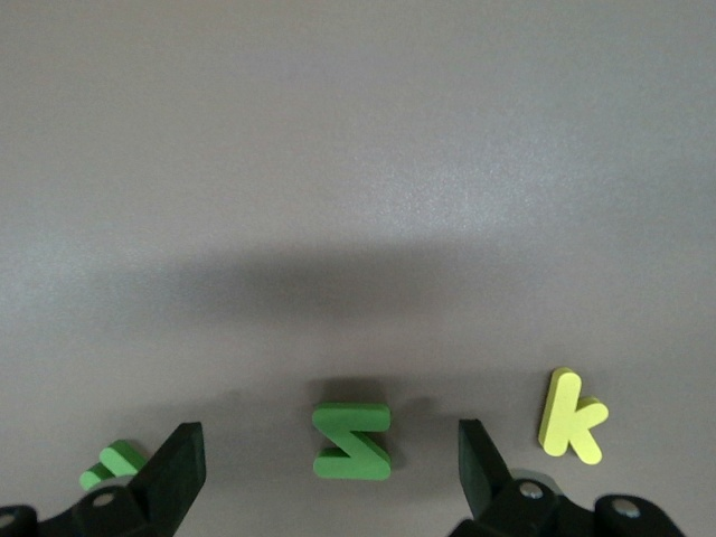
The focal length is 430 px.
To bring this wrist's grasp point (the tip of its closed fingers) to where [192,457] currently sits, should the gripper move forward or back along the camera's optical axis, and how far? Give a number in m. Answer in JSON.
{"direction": "back", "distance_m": 0.024}

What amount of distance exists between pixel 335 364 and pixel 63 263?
0.128 metres

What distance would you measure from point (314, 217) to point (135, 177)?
0.079 meters

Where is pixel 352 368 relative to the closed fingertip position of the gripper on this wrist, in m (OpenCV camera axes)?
(0.008, -0.019, 0.015)

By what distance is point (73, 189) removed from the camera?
7.32 inches

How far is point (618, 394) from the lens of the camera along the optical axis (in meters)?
0.168

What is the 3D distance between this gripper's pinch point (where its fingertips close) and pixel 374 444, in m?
0.025

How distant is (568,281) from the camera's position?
16.7 centimetres

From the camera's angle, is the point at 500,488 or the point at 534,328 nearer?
the point at 500,488

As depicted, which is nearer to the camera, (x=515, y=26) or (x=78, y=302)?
(x=515, y=26)

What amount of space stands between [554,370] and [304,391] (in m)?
0.101

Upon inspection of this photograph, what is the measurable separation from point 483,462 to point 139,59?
199 mm

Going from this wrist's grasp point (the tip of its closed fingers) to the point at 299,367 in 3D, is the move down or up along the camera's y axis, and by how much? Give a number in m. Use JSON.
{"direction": "up", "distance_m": 0.019}

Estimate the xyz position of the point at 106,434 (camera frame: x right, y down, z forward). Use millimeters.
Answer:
(-113, 73, 192)

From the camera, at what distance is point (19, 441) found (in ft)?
0.644

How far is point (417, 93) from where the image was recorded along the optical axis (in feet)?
0.553

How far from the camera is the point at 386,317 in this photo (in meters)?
0.175

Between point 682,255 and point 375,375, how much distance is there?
12.7 cm

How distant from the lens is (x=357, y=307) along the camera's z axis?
176 mm

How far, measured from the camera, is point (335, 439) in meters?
0.174

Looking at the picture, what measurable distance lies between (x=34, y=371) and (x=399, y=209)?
0.179 metres

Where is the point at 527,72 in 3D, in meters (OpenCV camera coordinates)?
(0.064, -0.076, 0.164)

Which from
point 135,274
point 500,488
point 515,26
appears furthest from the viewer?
point 135,274

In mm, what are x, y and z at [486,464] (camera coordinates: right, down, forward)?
(34, 53, 118)

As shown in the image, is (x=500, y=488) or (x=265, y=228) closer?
(x=500, y=488)

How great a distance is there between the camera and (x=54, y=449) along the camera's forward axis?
19.5 centimetres

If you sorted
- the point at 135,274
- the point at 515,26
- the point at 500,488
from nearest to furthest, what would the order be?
1. the point at 500,488
2. the point at 515,26
3. the point at 135,274
